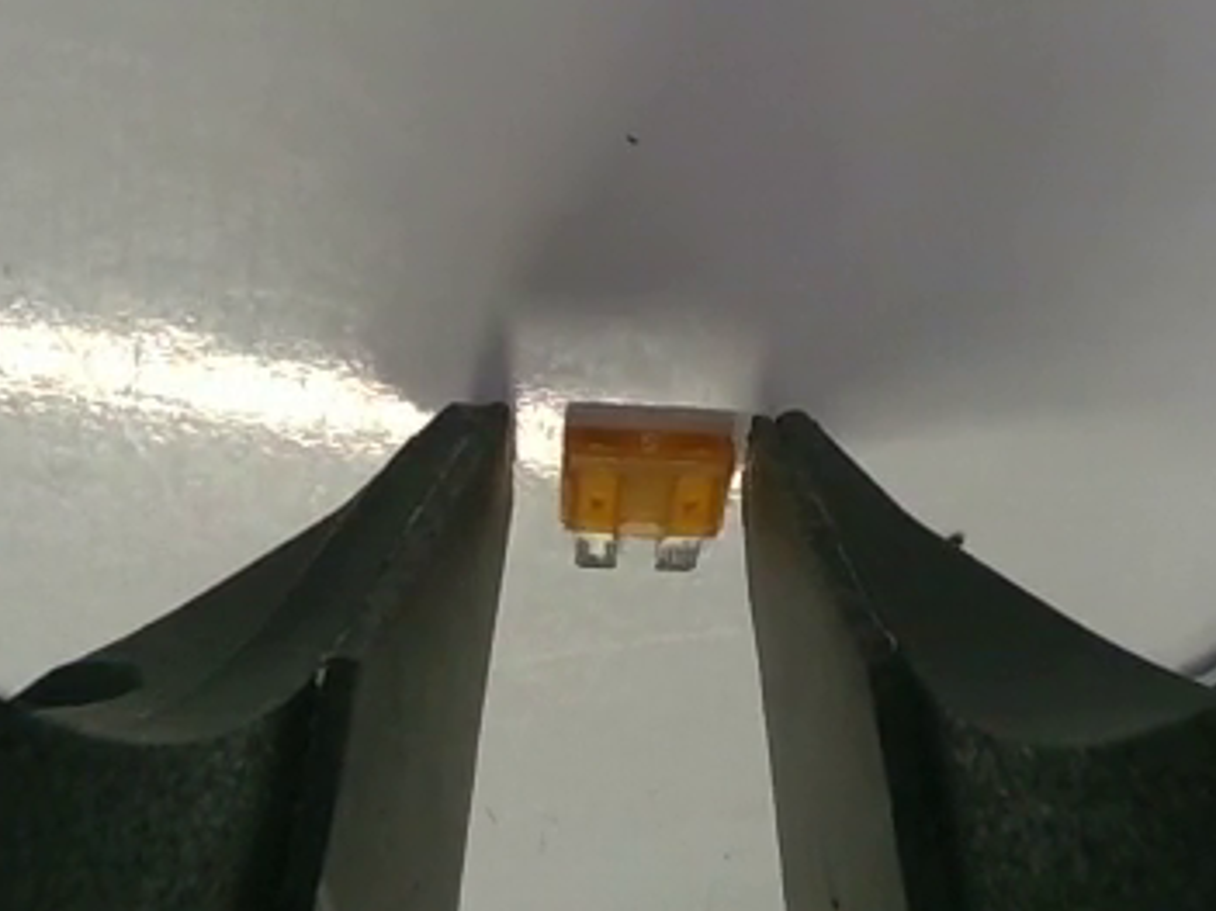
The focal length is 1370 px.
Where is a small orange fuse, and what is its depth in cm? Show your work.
Pixel: (646, 469)
Endpoints: (561, 484), (727, 491)
Apparent size = sqrt((727 - 561)^2 + (491 - 484)^2) = 166 px
Actual size ≈ 1.8 cm
Depth = focal length * actual size / apparent size = 1370 * 1.8 / 166 = 14.9 cm
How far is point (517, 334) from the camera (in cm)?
14.6
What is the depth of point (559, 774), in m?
0.177
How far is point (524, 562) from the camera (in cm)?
16.1
